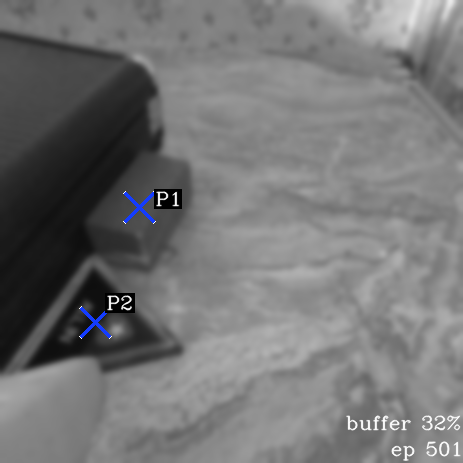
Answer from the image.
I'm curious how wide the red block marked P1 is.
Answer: 39 millimeters
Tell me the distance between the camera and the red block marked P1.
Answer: 183 millimeters
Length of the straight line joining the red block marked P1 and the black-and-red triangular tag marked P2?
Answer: 56 millimeters
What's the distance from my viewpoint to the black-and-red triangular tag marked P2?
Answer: 166 millimeters
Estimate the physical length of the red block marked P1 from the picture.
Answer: 65 millimeters
